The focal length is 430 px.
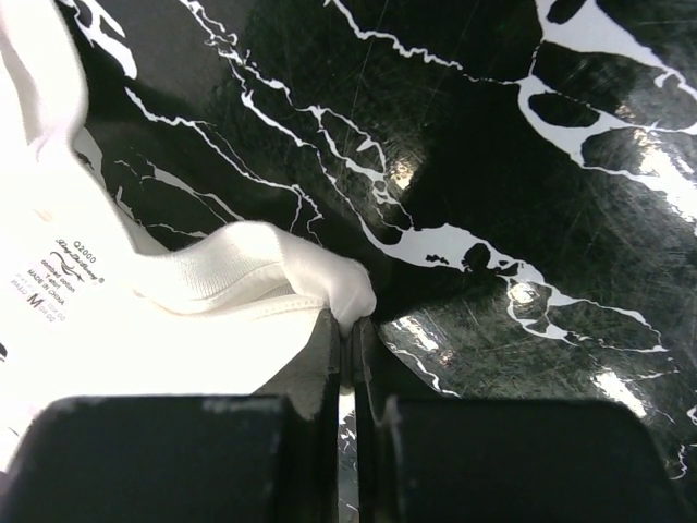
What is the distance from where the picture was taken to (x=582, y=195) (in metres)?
0.10

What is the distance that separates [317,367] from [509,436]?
0.07 m

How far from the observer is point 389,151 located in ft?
0.37

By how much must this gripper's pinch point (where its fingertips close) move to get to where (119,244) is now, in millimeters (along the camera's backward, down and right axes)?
(-2, -27, -81)

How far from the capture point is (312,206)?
5.19 inches

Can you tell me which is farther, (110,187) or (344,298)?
(110,187)

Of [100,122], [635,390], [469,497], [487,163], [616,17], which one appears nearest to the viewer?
[469,497]

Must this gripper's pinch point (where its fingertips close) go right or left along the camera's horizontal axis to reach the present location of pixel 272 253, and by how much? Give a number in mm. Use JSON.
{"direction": "left", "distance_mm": 24}

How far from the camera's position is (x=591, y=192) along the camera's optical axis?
0.10m

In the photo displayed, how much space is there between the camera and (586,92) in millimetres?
88

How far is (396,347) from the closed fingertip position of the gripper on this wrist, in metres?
0.02

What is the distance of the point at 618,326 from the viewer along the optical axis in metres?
0.12

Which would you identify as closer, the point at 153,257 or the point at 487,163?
the point at 487,163

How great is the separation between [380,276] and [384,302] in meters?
0.01

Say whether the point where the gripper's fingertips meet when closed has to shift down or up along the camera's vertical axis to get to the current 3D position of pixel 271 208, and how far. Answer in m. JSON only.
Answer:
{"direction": "up", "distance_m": 0.038}

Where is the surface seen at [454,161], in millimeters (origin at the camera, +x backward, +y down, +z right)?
(-107, -26, 26)

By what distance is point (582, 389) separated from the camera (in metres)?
0.13

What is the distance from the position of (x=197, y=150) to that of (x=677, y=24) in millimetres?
125

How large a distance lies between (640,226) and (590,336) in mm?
36

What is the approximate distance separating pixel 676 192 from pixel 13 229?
0.728 feet

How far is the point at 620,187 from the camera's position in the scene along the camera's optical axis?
0.10 meters

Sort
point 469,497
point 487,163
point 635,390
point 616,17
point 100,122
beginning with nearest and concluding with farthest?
point 469,497 → point 616,17 → point 487,163 → point 635,390 → point 100,122

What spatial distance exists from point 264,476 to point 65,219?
15.9 centimetres

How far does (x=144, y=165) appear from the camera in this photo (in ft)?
0.49

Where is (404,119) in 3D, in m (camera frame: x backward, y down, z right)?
(-0.106, -0.037, 0.013)

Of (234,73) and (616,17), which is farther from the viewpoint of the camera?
(234,73)

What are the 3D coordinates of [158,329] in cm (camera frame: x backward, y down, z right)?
(-16.9, 2.5, -7.8)
